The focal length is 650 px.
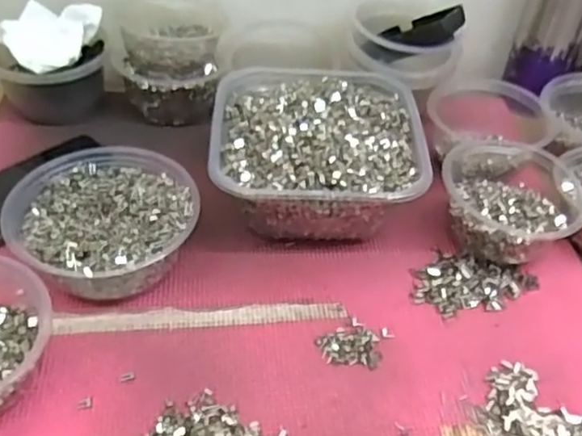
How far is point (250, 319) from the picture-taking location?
1.599ft

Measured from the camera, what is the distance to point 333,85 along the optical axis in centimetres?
57.6

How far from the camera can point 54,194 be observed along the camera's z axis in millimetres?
506

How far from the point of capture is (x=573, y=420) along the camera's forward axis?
1.406 ft

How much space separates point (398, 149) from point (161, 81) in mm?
240

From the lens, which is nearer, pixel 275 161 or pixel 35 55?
pixel 275 161

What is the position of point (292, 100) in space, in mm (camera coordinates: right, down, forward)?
(1, -102, 561)

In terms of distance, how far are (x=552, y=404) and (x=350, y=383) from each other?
0.142m

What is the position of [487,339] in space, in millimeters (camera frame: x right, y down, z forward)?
(148, 91, 481)

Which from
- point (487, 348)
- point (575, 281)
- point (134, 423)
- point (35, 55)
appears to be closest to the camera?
point (134, 423)

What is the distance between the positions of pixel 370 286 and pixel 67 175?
25.4 cm

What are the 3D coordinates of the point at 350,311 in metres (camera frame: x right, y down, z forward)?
(0.045, 0.071, 0.494)

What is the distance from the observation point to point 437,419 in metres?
0.433

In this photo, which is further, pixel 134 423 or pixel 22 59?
pixel 22 59

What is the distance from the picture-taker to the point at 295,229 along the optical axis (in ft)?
1.701

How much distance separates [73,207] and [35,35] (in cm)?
19.9

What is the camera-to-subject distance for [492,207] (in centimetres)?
51.6

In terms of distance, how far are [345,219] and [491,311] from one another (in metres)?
0.134

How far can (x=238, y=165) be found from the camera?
0.508 meters

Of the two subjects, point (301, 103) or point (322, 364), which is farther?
point (301, 103)

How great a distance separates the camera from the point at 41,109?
24.77 inches

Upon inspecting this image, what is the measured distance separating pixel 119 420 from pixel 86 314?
90mm

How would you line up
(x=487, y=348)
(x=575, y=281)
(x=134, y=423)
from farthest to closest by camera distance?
(x=575, y=281), (x=487, y=348), (x=134, y=423)
